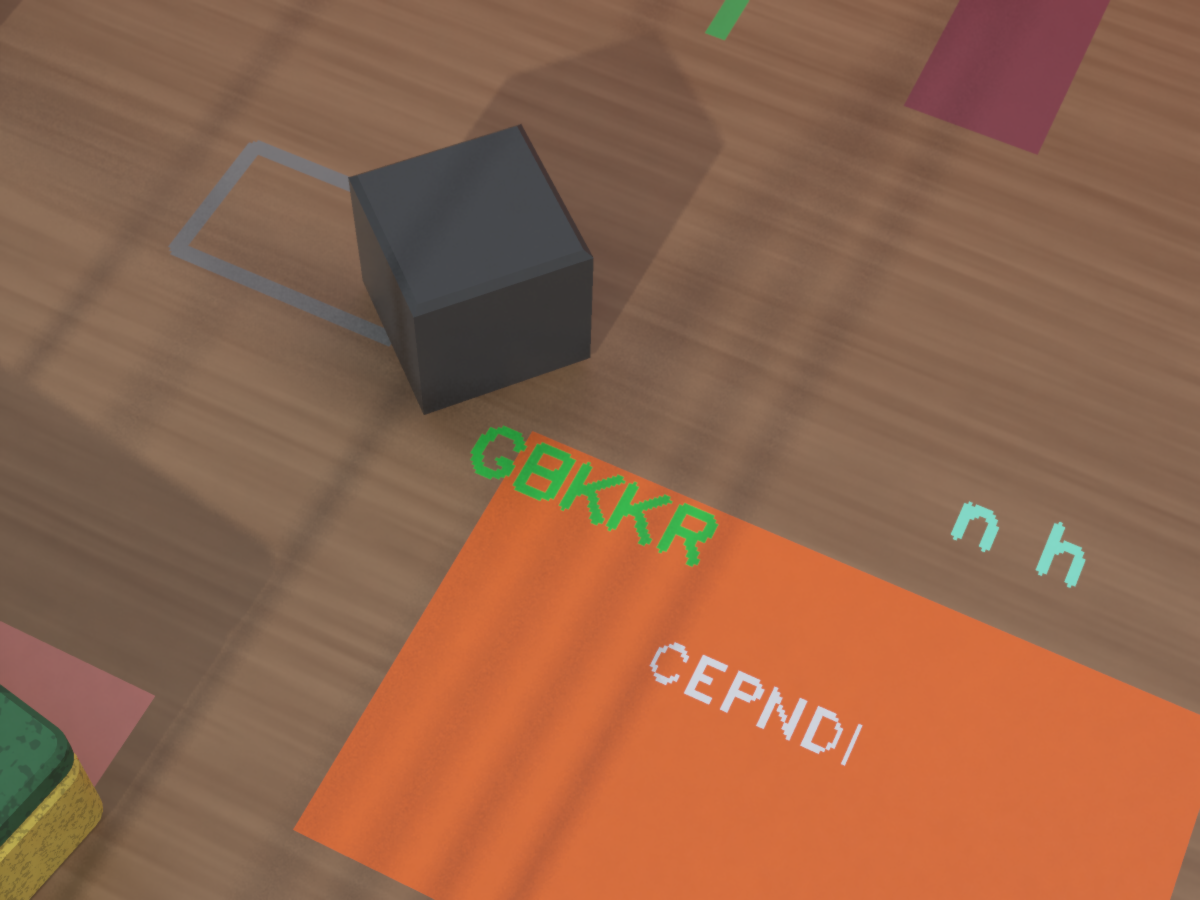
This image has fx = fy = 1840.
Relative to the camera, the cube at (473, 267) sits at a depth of 10.4 inches.
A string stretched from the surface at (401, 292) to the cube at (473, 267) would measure 0.4 inches.
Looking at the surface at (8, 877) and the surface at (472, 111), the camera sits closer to the surface at (8, 877).
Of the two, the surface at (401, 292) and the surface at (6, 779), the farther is the surface at (401, 292).
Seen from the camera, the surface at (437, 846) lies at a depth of 9.8 inches.
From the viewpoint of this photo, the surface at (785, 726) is 10.2 inches away.
